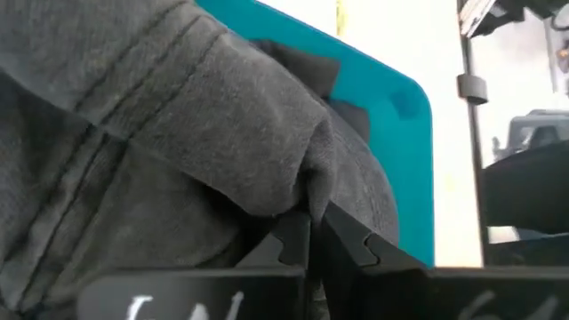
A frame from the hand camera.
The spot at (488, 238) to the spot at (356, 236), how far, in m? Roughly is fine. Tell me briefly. Taking depth into account, the spot at (488, 238) and the spot at (356, 236) are 0.31 m apart.
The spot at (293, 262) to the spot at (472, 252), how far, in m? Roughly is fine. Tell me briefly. Taking depth into account, the spot at (293, 262) and the spot at (472, 252) are 0.29 m apart.
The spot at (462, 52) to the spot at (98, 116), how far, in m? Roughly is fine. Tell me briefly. Taking depth into account, the spot at (462, 52) and the spot at (98, 116) are 0.34 m apart.
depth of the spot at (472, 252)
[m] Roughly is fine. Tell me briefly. The z-distance from the camera to the spot at (472, 252) is 0.28 m.
